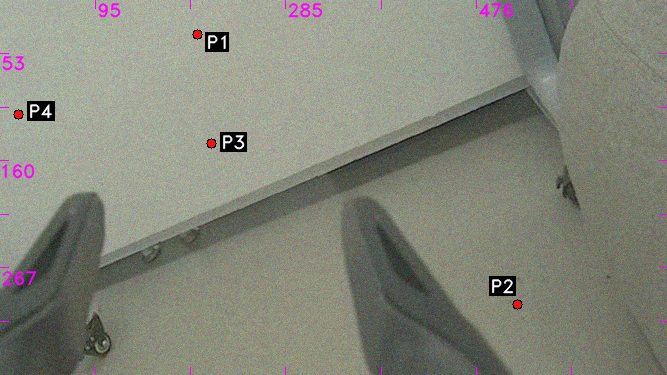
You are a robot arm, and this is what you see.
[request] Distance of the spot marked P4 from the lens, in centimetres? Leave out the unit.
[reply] 80.5
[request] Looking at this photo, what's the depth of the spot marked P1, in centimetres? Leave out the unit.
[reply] 76.5
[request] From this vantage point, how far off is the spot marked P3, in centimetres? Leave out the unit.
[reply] 86.9
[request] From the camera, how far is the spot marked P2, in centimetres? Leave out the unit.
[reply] 69.9
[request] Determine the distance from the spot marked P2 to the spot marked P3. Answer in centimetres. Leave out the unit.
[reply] 44.6
